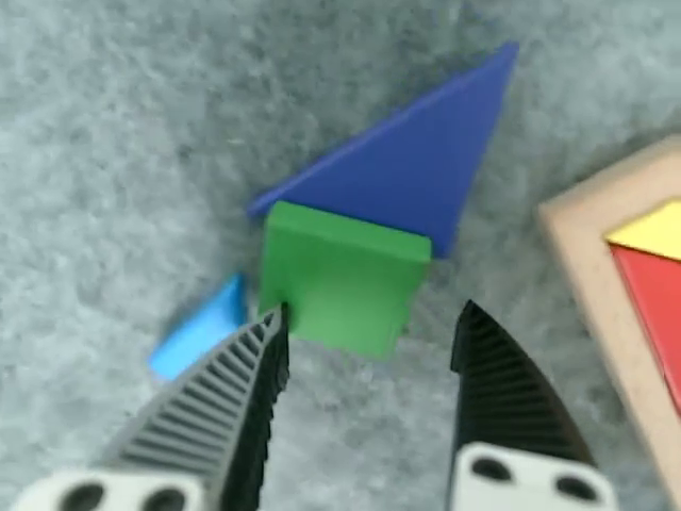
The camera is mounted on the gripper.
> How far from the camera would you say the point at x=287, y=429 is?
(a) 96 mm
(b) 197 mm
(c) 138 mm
(c)
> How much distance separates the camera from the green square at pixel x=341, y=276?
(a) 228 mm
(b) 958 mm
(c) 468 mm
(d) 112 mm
(d)
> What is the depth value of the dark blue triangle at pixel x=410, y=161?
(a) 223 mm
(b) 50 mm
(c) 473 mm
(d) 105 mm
(d)
